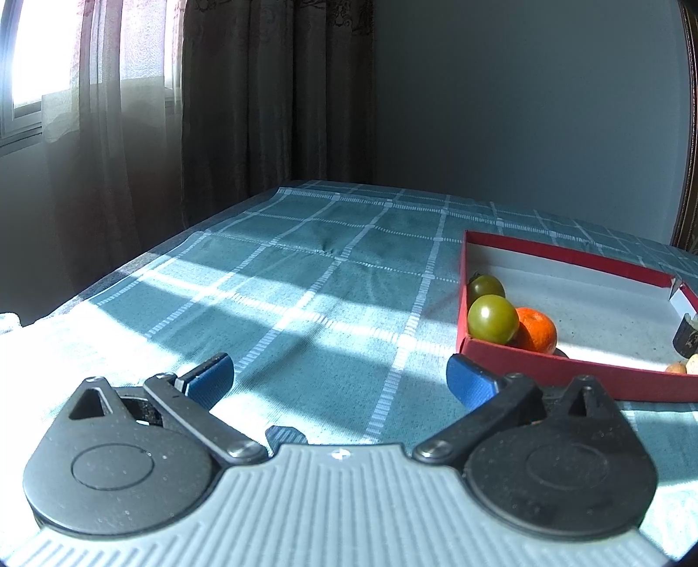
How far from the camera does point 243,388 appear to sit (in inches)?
7.00

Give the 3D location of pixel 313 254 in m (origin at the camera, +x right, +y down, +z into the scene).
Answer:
(-0.029, -0.025, 0.340)

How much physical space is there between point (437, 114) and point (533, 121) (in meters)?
0.362

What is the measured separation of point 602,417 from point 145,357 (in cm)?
24.7

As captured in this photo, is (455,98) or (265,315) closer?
(265,315)

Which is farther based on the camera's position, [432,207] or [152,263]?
[432,207]

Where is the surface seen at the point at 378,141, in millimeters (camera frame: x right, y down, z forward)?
(151, -552, 1241)

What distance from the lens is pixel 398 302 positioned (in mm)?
270

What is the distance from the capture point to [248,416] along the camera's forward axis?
6.34 inches

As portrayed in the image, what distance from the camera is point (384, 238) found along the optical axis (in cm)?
38.7

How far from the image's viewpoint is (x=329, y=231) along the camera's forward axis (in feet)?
1.324

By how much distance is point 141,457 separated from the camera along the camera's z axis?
0.050m

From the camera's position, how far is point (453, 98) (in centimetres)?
100.7

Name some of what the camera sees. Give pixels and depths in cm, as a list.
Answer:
- teal checked cloth (306, 271): 31.0 cm

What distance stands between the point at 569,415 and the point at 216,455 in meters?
0.090

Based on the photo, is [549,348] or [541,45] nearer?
[549,348]

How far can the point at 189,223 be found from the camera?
2.287 ft

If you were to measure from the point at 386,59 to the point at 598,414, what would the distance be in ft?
4.419
